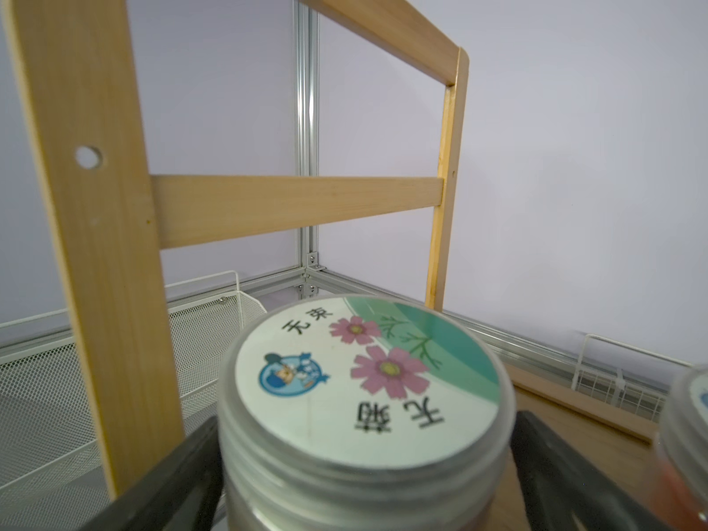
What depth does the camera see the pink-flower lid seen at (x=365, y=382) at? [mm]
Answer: It's 74 millimetres away.
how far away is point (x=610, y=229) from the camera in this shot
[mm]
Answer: Depth: 313 millimetres.
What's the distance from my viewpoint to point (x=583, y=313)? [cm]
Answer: Roughly 34.6 centimetres.
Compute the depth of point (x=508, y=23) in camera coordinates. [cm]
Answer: That's 33.7 centimetres.
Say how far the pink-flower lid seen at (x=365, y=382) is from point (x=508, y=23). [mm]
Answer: 432 millimetres
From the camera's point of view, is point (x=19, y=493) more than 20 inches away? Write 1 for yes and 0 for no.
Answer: 0
